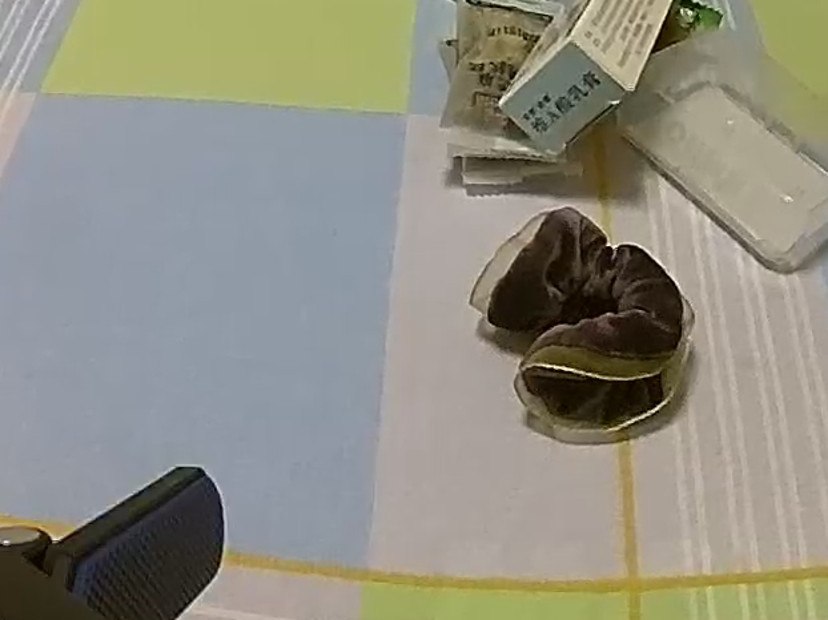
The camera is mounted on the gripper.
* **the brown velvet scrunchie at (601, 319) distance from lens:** 10.6 inches
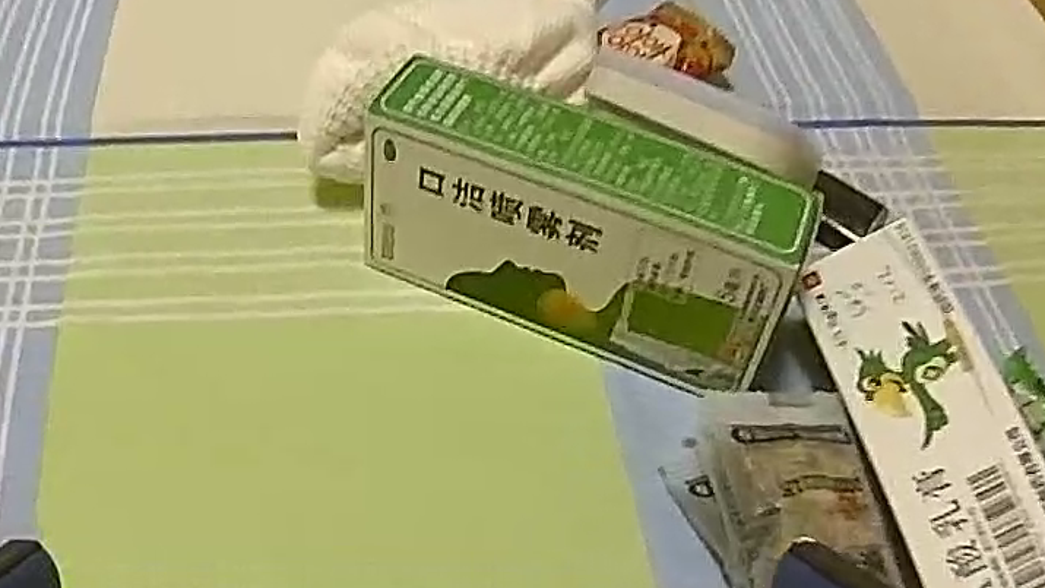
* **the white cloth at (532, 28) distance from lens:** 12.2 inches
